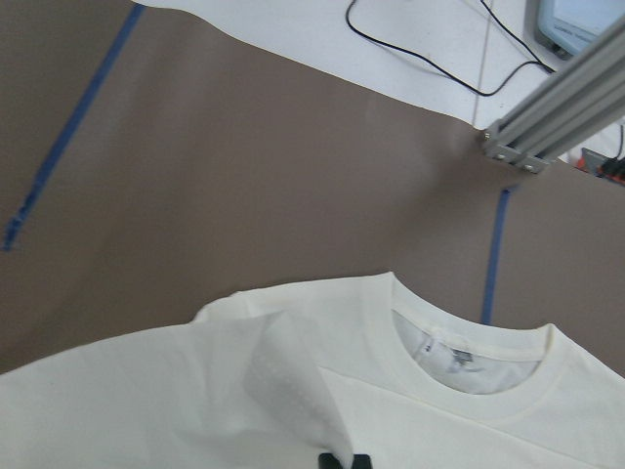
The spot at pixel (125,77): less than 0.23m from camera? True or false?
False.
Less than 0.49m from the camera: is that where the spot at pixel (358,341) is? True or false?
True.
how far between the spot at pixel (125,77) and the spot at pixel (512,411)
Measure in m.
0.44
Could you work out the distance between the spot at pixel (358,341) and the spot at pixel (186,300)? Measure in m.
0.14
Quick sanity check: the spot at pixel (186,300) more than 0.6m out from the camera? True or false?
False.
